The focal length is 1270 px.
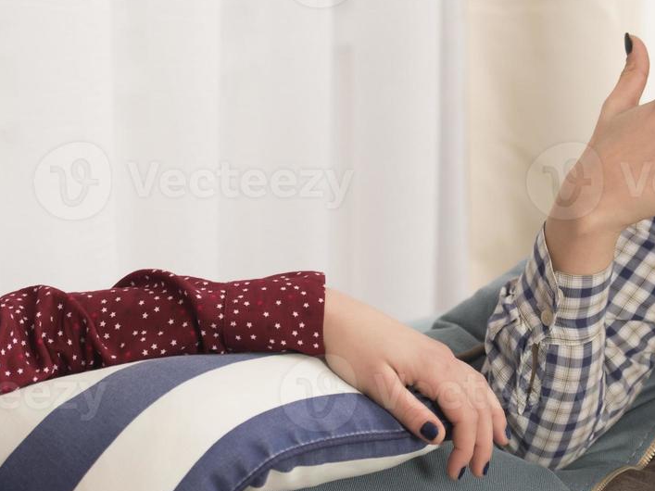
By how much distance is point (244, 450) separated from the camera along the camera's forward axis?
950 millimetres

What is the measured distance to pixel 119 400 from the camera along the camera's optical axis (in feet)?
3.21

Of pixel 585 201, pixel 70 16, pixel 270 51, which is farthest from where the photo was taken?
pixel 270 51

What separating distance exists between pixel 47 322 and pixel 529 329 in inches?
17.8

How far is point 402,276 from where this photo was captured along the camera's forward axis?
82.6 inches

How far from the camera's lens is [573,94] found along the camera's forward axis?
82.2 inches

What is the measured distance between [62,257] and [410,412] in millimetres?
716

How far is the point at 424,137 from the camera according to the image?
6.72 feet

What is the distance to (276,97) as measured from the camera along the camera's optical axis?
1886mm

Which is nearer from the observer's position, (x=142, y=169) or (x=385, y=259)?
(x=142, y=169)

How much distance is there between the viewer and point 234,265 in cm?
192

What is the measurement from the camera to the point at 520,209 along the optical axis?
2.18 metres

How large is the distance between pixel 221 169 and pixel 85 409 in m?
0.93

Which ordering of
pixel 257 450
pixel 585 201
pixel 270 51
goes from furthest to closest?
pixel 270 51
pixel 585 201
pixel 257 450

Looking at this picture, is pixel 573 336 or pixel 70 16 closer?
pixel 573 336

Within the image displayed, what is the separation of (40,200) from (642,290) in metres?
0.76

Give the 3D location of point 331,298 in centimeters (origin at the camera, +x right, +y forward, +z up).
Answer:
(0, 111, -5)

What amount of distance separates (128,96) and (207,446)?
2.91 ft

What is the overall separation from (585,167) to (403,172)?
92 centimetres

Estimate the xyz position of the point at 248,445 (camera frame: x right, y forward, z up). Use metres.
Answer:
(-0.06, 0.95, -0.15)

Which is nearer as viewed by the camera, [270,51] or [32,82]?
[32,82]

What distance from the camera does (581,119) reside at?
2.10m

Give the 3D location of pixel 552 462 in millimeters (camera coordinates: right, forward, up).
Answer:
(224, 1260, -216)
